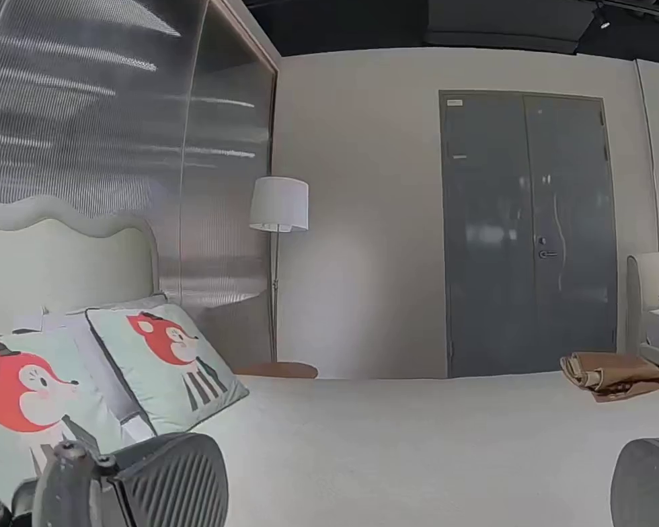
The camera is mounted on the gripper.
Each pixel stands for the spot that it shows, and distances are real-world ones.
distance from the spot at x=410, y=406 to the spot at x=218, y=197 is roughly 70.4 inches
In camera coordinates, the spot at x=491, y=220 has a depth of 107.3 inches.
Looking through the camera, the spot at x=410, y=406 is about 41.4 inches away.
For the spot at x=509, y=91 versus the spot at x=522, y=376, the deeper object is the spot at x=509, y=91.
Measured point to point, the spot at x=491, y=220 and the spot at x=324, y=413 are 87.6 inches apart.
